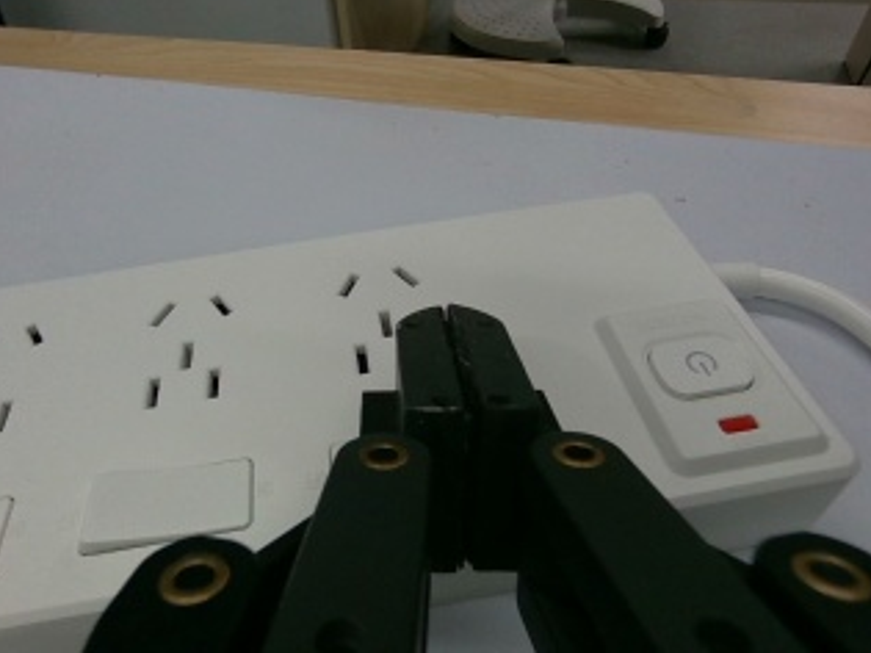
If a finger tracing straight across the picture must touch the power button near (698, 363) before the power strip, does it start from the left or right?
Right.
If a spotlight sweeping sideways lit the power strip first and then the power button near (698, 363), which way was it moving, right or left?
Right.
